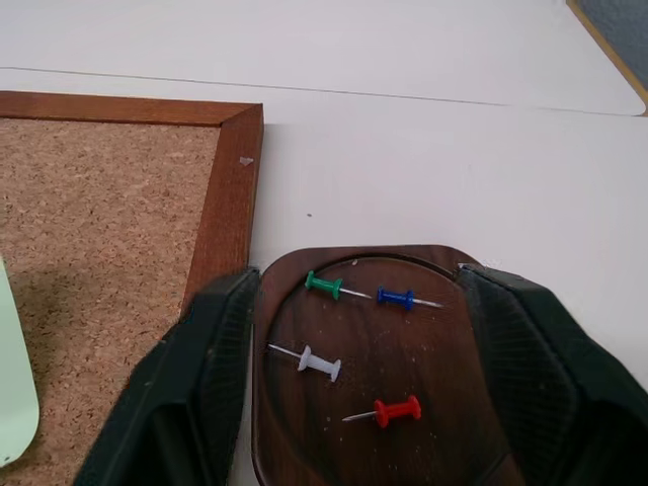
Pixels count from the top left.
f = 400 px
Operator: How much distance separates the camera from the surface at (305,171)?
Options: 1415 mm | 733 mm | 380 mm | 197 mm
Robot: 197 mm
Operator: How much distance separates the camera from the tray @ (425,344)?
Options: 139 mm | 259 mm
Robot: 139 mm
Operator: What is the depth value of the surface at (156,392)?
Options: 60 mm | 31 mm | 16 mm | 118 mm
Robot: 60 mm
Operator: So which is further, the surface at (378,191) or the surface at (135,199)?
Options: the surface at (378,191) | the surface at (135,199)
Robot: the surface at (378,191)
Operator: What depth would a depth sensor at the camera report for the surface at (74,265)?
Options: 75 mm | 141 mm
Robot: 141 mm
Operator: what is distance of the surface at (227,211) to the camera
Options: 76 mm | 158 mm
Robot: 158 mm
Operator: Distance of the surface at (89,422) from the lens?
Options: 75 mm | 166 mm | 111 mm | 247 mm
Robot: 111 mm
